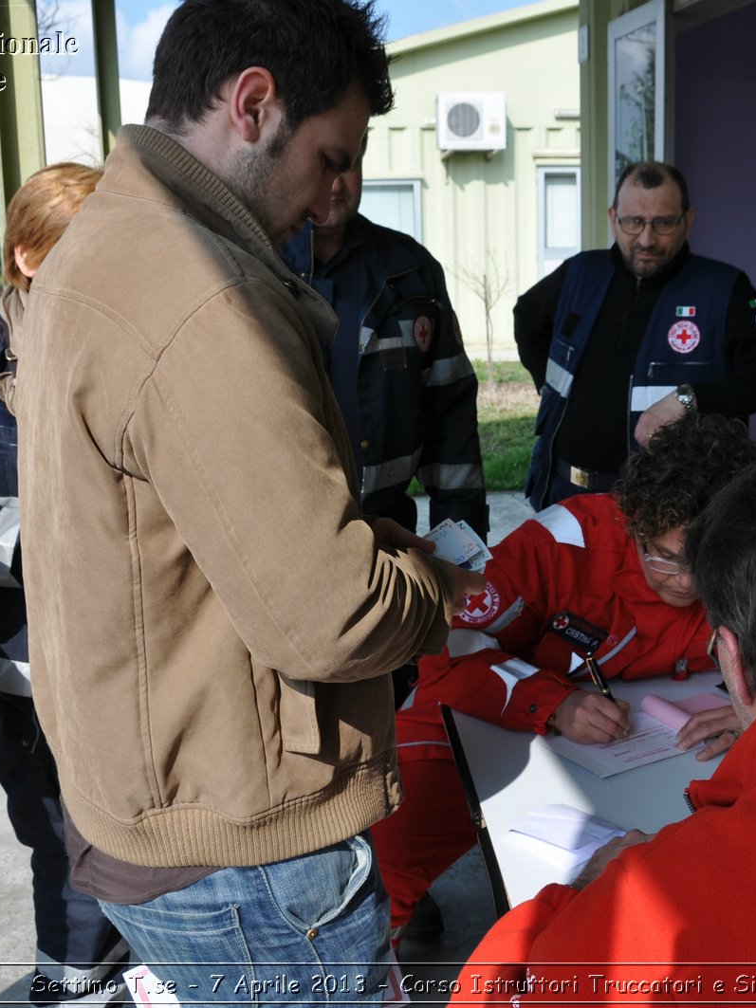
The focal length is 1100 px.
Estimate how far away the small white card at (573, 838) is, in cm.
169.5
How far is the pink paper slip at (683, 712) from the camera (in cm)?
217.8
